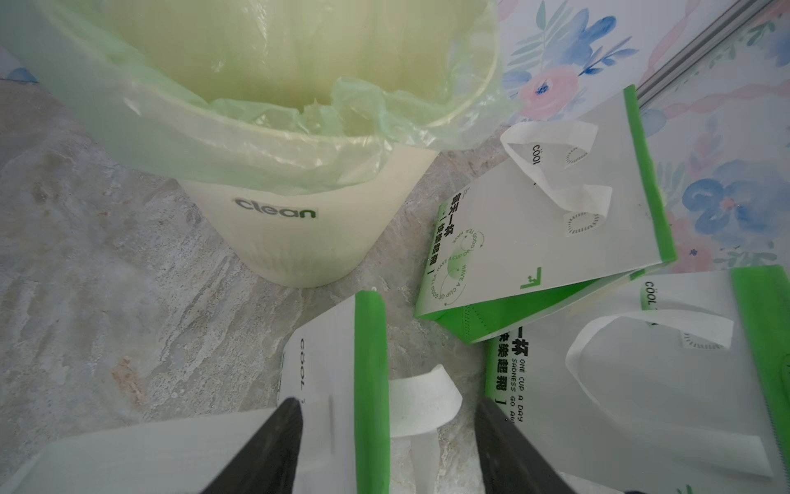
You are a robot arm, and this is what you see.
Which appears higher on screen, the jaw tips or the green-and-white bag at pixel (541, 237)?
The green-and-white bag at pixel (541, 237).
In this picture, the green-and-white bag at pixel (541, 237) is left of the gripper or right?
Right.
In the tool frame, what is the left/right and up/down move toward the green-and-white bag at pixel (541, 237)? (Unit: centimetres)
Right by 14.6 cm, down by 2.0 cm.
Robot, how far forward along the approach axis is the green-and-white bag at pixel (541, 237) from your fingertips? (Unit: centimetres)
18.0 cm.
